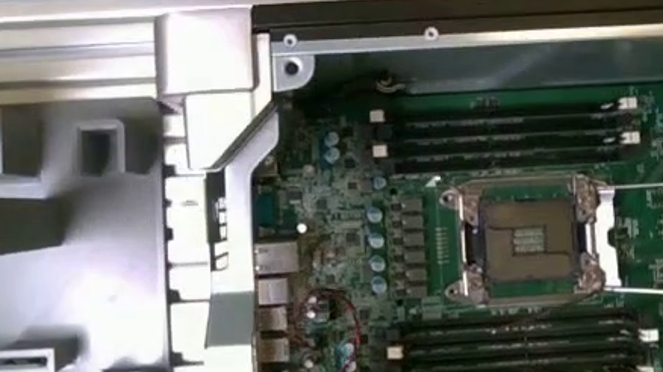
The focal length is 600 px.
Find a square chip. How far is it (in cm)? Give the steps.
Position in the image: (532, 235)
Edges: (485, 242), (576, 238)
Size in pixels = √((576 − 485)² + (242 − 238)²) = 91 px
Real size ≈ 5.5 cm
Distance = focal length × real size ÷ size in pixels = 600 × 5.5 ÷ 91 = 36.3 cm
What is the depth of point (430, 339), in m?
0.349
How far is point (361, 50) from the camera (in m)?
0.210
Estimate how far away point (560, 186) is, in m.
0.359
